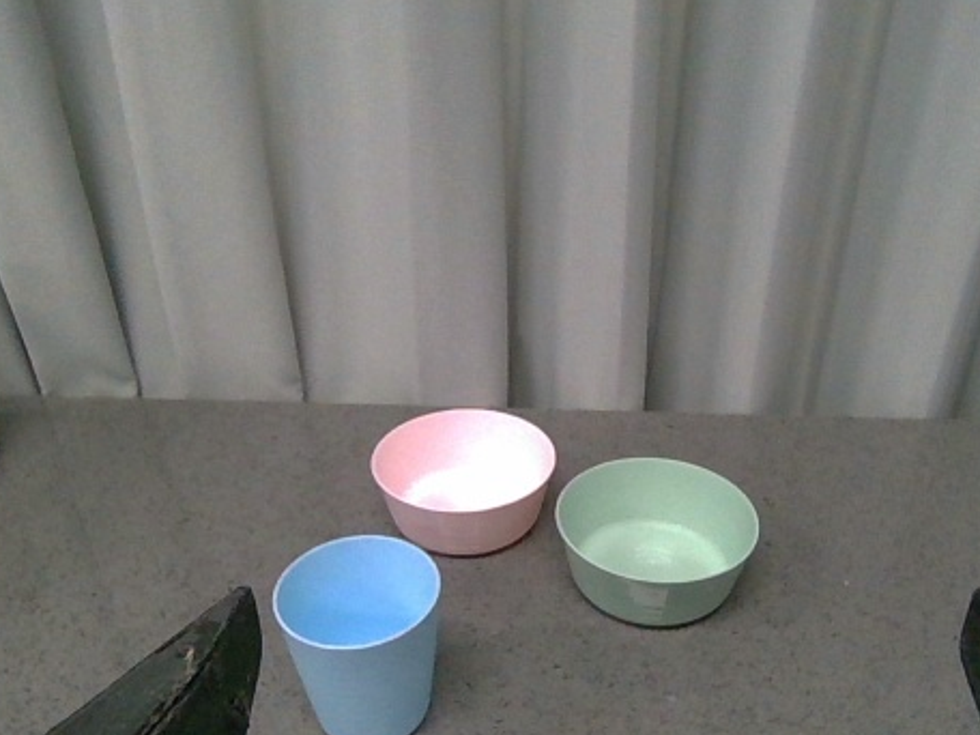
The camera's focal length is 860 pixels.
How far is the cup @ [357, 600] from my fingertips in millimeters? -> 363 mm
